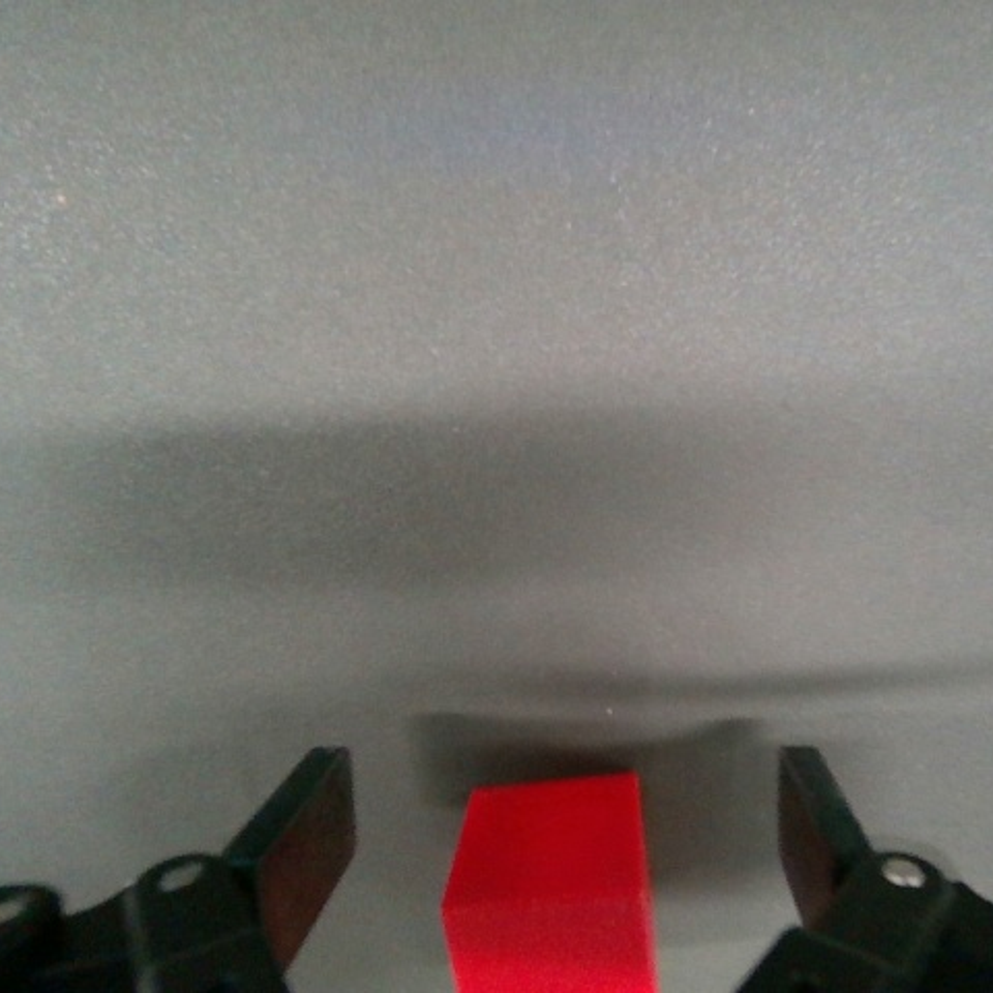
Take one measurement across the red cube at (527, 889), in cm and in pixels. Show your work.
True size ≈ 3.4 cm
Edges: (443, 895), (648, 881)
Size in the image = √((648 - 443)² + (895 - 881)²) = 205 px
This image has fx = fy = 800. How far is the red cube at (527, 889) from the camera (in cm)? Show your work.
Depth = focal length × true size / size in the image = 800 × 3.4 / 205 = 13.3 cm
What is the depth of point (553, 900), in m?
0.127
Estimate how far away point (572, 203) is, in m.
0.143
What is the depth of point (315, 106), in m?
0.140
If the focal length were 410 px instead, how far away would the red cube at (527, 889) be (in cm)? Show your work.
Depth = focal length × true size / size in the image = 410 × 3.4 / 205 = 6.8 cm
